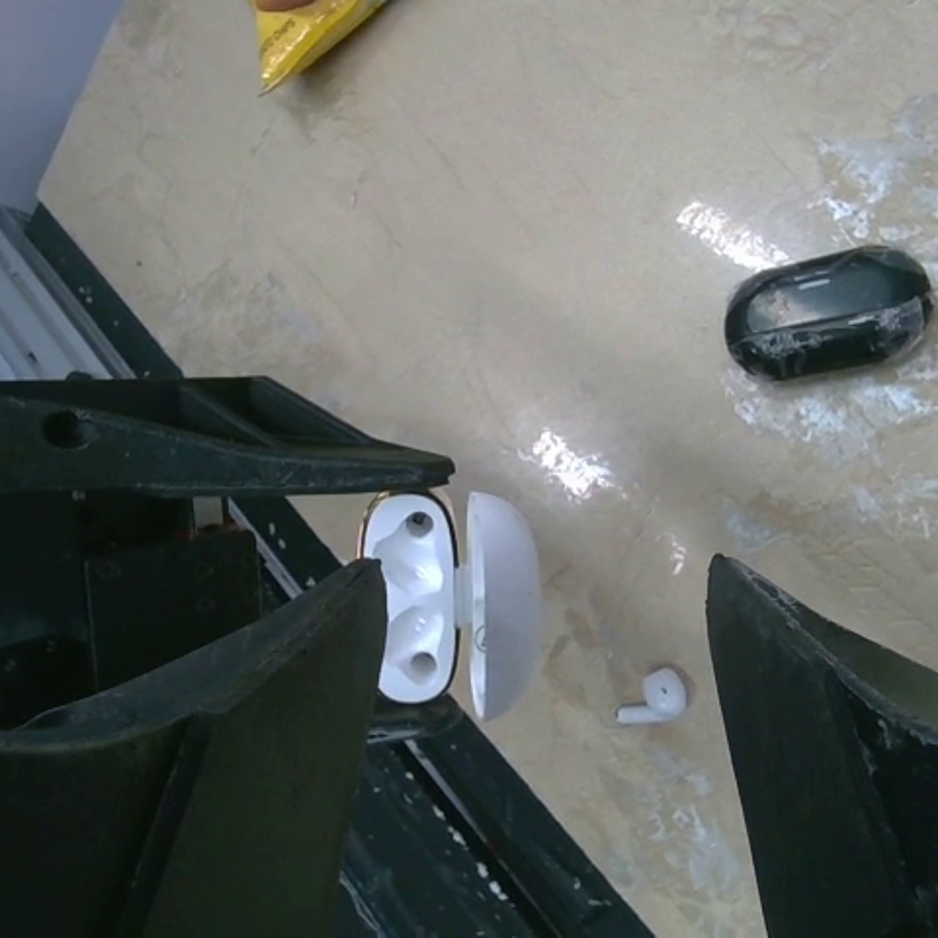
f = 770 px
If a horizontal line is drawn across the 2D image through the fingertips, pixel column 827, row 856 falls below it.
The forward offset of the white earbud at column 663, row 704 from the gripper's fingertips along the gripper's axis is 3.6 cm.
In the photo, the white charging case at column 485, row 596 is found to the left of the gripper.
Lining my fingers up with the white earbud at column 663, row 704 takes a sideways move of 4.3 cm right.
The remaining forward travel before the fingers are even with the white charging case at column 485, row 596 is 0.7 cm.
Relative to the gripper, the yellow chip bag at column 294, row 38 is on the left.
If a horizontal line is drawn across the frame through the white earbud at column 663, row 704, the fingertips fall above it.
